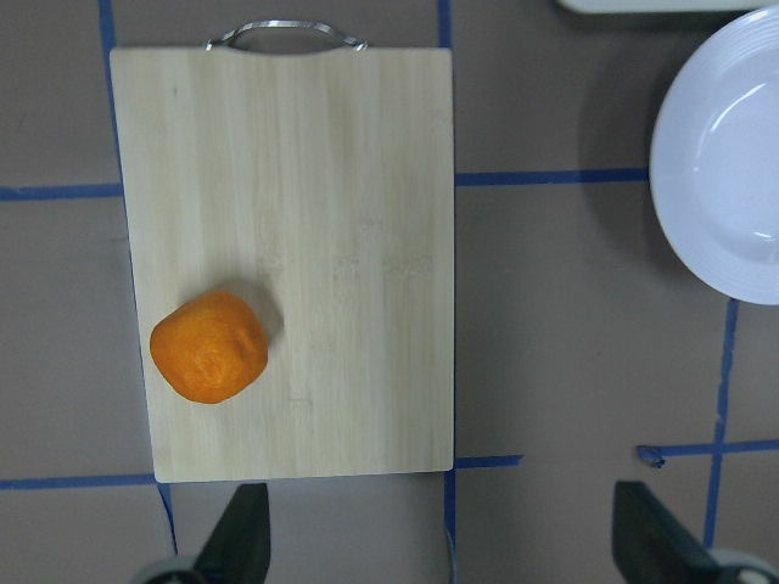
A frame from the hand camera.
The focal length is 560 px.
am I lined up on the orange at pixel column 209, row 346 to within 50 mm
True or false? False.
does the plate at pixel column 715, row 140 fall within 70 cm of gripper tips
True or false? True.
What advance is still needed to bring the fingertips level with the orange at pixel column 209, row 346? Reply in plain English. Only counting the approach direction, the orange at pixel column 209, row 346 is forward of the fingertip plane by 0.176 m.
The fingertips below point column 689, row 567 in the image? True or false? False.
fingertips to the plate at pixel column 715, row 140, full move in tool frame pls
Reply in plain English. The fingertips will meet the plate at pixel column 715, row 140 after a gripper-frame move of 0.207 m right, 0.136 m up and 0.245 m forward.
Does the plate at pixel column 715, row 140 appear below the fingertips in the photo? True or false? False.
